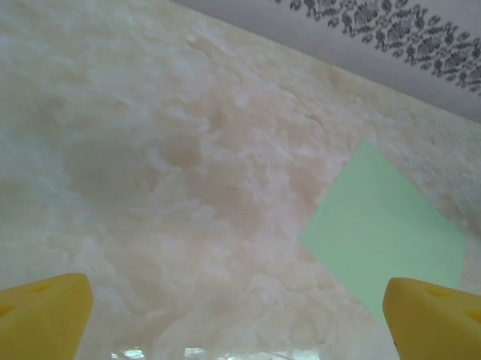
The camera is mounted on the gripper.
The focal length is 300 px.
Input: how far forward must the claw go to be level with the green paper at x=374, y=230
(1) 340 mm
(2) 199 mm
Output: (2)
Input: Relative to where the hand is now, is the green paper at x=374, y=230 left or right?
(1) left
(2) right
Output: (2)
